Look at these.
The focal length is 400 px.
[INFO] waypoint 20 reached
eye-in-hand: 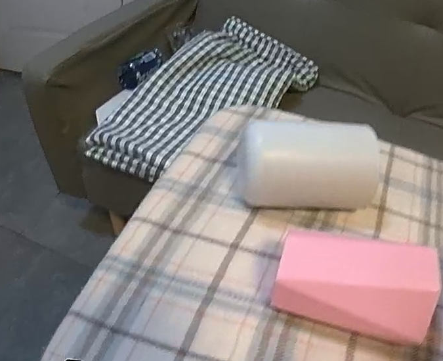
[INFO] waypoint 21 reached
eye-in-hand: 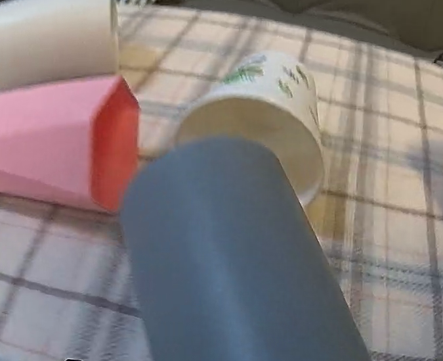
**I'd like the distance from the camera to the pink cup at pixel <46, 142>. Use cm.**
16.7 cm

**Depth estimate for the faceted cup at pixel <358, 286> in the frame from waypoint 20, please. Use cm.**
21.2 cm

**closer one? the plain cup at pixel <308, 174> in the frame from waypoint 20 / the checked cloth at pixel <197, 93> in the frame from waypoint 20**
the plain cup

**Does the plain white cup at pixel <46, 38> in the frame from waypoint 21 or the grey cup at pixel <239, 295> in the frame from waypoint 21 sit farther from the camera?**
the plain white cup

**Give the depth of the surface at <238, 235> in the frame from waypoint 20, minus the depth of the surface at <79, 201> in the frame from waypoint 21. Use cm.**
12.3 cm

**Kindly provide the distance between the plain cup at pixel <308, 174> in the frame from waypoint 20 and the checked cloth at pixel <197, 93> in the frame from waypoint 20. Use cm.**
53.5 cm

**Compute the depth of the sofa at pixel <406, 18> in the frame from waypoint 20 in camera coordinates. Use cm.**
82.3 cm

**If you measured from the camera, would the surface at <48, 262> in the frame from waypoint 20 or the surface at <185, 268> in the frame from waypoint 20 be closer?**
the surface at <185, 268> in the frame from waypoint 20

